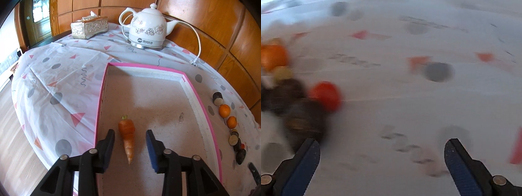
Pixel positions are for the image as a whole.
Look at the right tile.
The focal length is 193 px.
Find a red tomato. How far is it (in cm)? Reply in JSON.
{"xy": [326, 95], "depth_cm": 17.0}
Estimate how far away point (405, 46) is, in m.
0.23
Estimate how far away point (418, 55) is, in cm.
21.8
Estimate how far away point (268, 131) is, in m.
0.17
